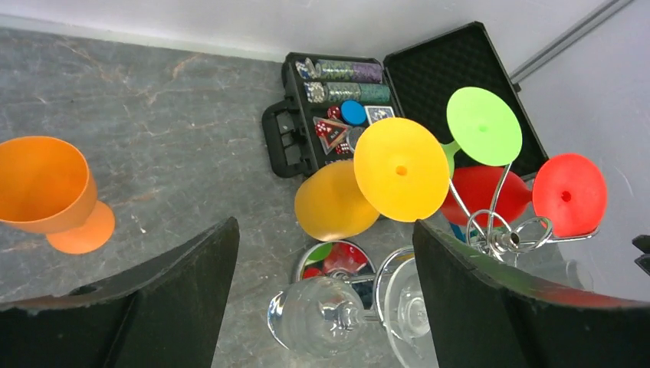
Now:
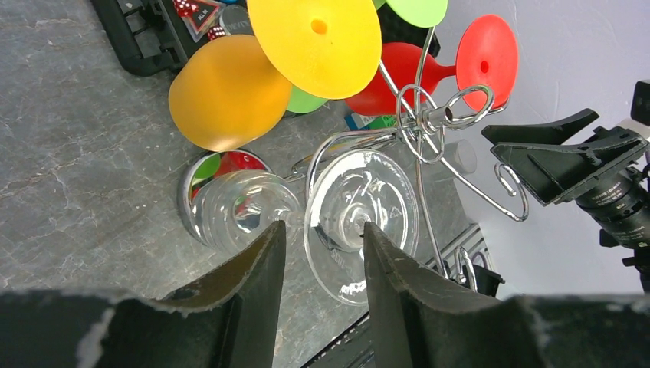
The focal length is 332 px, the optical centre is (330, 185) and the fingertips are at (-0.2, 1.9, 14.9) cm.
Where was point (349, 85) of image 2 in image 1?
[420, 212]
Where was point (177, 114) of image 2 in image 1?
[298, 211]
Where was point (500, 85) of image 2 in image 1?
[587, 212]
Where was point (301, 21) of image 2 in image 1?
[388, 167]
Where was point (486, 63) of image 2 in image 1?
[568, 193]
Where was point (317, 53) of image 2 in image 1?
[398, 188]
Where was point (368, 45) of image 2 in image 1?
[438, 185]
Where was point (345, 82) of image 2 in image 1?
[417, 210]
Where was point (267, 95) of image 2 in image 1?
[364, 206]
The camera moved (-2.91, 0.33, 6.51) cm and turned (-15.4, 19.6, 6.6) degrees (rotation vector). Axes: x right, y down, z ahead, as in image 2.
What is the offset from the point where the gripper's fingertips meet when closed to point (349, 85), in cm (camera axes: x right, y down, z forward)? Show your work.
Same point in image 1: (420, 212)
Lens distortion: small
Corrected for the turn = (420, 212) rotated by (15.4, -19.6, -6.6) degrees = (302, 118)
Parallax in x = 302 - 349 = -47 px
Pixels from centre = 302 - 330 = -28 px
Depth = (focal length * move right - pixels from centre * move ahead) / parallax = (332 * (-2.91) - (-28) * 6.51) / (-47) = (-966.12 - (-182.28)) / (-47) = -783.84 / (-47) = 16.7 cm
Right of the camera = (x - centre x) * depth / focal length = (349 - 330) * 16.7 / 332 = 1.0 cm
Down from the camera = (y - centre y) * depth / focal length = (85 - 185) * 16.7 / 332 = -5.0 cm
Offset = (right, down, depth) - fingertips = (1.0, -5.0, 16.7) - (-0.2, 1.9, 14.9) = (1.2, -6.9, 1.8) cm
Between the fingers? no
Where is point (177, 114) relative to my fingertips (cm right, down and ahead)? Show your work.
Same point in image 1: (298, 211)
Lens distortion: too large to triangulate
Depth by eye ~ 25.0 cm
Right of the camera = (x - centre x) * depth / focal length = (177 - 330) * 25.0 / 332 = -11.5 cm
Down from the camera = (y - centre y) * depth / focal length = (114 - 185) * 25.0 / 332 = -5.3 cm
Offset = (right, down, depth) - fingertips = (-11.5, -5.3, 25.0) - (-0.2, 1.9, 14.9) = (-11.3, -7.2, 10.1) cm
Between the fingers? no
